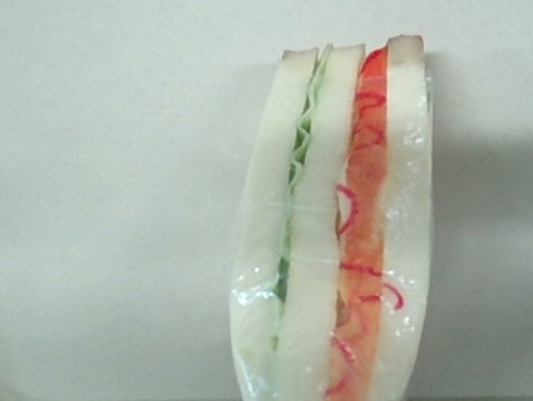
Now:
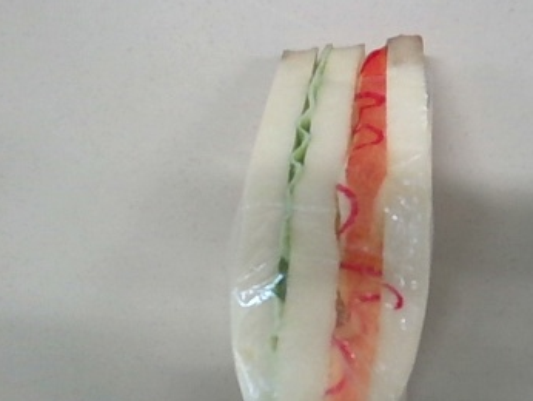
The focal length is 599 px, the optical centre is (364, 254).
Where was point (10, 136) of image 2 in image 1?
out of view
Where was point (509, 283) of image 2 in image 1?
[504, 160]
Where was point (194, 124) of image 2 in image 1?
[160, 45]
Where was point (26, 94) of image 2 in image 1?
out of view
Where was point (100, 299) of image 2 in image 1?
[102, 242]
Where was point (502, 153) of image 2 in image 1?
[477, 22]
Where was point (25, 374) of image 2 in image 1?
[46, 327]
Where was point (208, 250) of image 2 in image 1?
[197, 174]
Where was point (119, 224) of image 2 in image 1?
[105, 162]
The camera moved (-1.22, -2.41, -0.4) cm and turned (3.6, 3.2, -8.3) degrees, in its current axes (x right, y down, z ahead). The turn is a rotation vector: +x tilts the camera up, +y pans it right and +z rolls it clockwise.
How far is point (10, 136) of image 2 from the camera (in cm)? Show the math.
Same point in image 1: out of view, so can't triangulate
Depth by eye ~ 21.7 cm
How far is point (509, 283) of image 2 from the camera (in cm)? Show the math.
Same point in image 1: (504, 160)
Lens distortion: small
Without the rotation = (504, 160) rotated by (-3.6, -3.2, 8.3) degrees = (478, 217)
Parallax in y = 217 - 283 = -66 px
Pixels from centre = 217 - 254 = -37 px
Depth = (focal length * move down - pixels from centre * move ahead) / parallax = (599 * (-2.41) - (-37) * (-0.4)) / (-66) = (-1443.59 - 14.8) / (-66) = -1458.39 / (-66) = 22.1 cm
